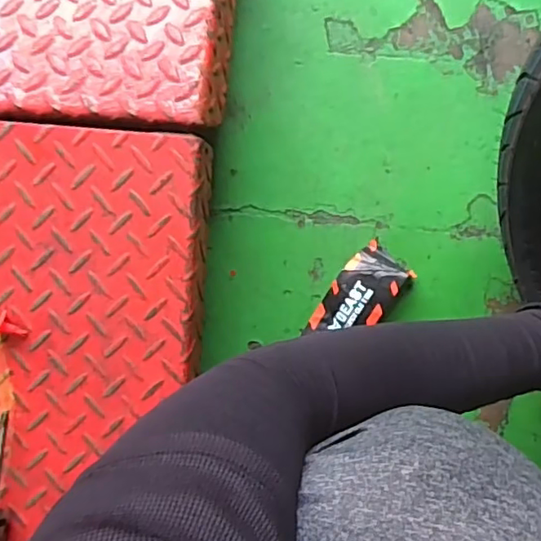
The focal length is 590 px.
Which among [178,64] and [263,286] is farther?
[263,286]

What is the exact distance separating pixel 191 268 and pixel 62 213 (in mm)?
118

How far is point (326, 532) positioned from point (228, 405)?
0.077m

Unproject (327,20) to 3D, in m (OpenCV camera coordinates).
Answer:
(0.062, -0.255, 0.635)

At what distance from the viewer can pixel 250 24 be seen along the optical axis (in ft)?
2.127

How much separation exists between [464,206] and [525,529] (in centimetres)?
43.1

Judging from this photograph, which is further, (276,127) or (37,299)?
(276,127)

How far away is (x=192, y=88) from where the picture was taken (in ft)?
1.687

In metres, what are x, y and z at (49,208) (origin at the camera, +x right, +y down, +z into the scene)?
(-0.184, -0.050, 0.528)

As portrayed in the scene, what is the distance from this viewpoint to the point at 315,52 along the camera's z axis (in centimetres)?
63.7

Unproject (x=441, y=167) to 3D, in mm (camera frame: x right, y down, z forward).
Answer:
(180, -106, 616)

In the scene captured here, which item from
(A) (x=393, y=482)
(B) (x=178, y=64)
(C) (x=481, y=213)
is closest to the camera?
(A) (x=393, y=482)

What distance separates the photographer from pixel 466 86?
2.009 ft

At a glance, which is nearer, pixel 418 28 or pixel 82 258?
pixel 82 258

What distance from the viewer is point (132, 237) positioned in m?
0.516

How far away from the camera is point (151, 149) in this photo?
20.32 inches

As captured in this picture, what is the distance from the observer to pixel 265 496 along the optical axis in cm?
25.3

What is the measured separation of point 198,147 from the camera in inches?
20.16

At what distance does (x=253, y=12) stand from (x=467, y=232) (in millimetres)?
319

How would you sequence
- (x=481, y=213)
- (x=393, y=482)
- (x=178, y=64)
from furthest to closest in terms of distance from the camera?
(x=481, y=213), (x=178, y=64), (x=393, y=482)

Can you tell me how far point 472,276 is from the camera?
0.611 metres

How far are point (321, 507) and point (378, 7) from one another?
52.8cm

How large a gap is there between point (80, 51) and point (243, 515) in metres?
0.436
